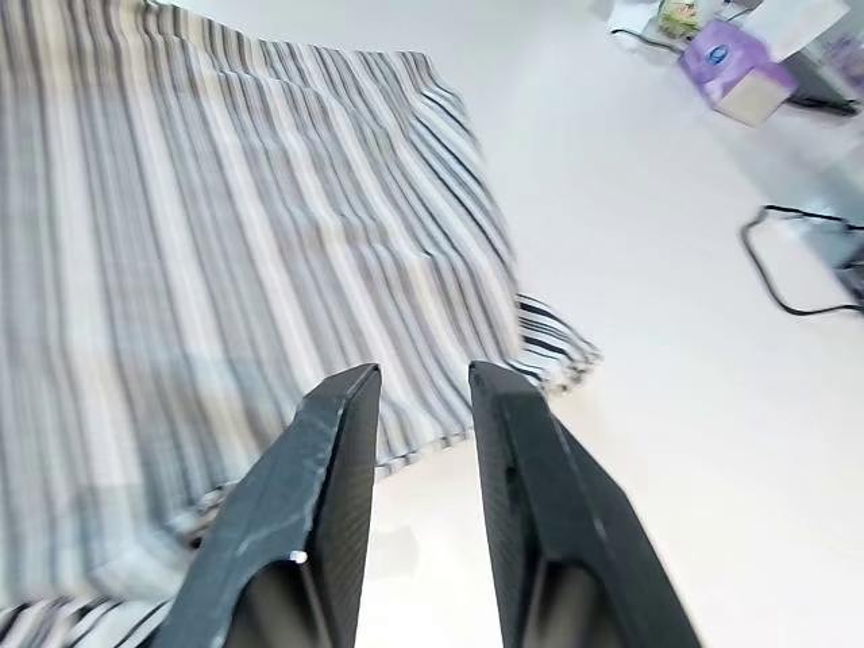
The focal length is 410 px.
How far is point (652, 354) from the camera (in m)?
0.276
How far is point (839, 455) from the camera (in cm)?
29.4
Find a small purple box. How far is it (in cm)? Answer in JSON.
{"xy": [736, 61], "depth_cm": 51.9}
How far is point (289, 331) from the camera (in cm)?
19.4
